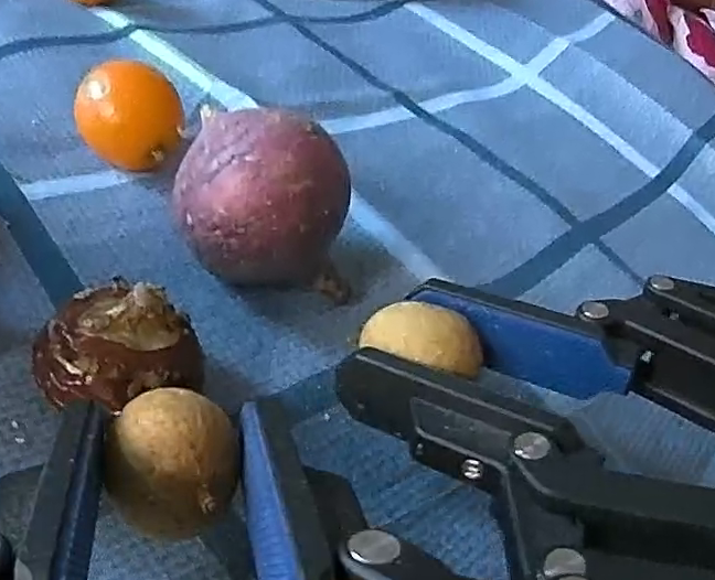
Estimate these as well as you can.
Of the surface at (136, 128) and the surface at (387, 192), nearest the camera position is the surface at (136, 128).
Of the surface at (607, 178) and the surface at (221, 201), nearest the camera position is the surface at (221, 201).
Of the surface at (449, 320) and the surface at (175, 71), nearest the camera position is the surface at (449, 320).
